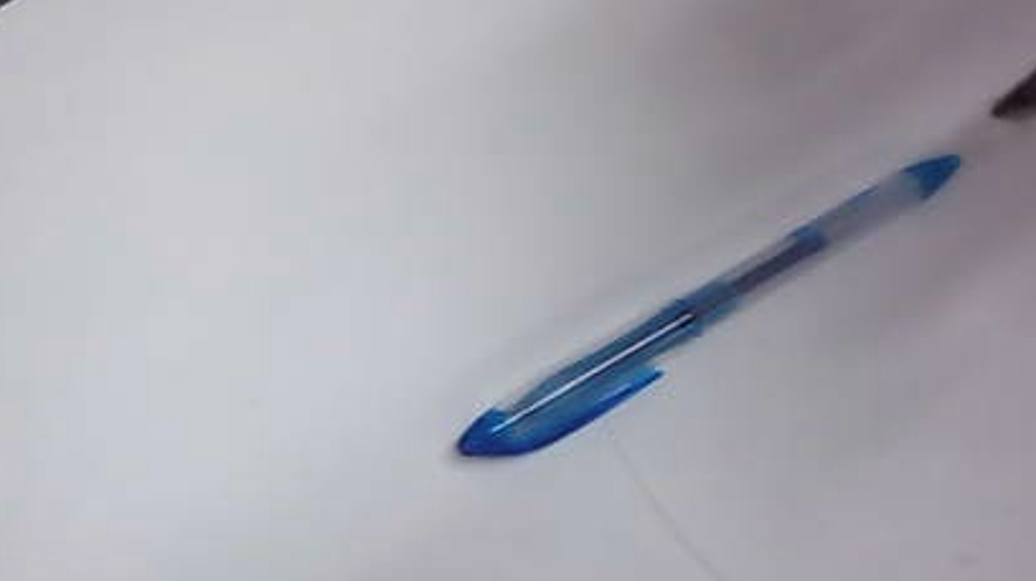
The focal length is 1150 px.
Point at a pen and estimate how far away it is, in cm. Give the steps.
Location: (562, 402)
Endpoints: (473, 455), (955, 168)
Apparent size = √((955 − 473)² + (455 − 168)²) = 561 px
True size ≈ 14.9 cm
Distance from the camera = focal length × true size / apparent size = 1150 × 14.9 / 561 = 30.5 cm
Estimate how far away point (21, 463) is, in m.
0.270
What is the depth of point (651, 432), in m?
0.278
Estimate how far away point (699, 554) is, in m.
0.269
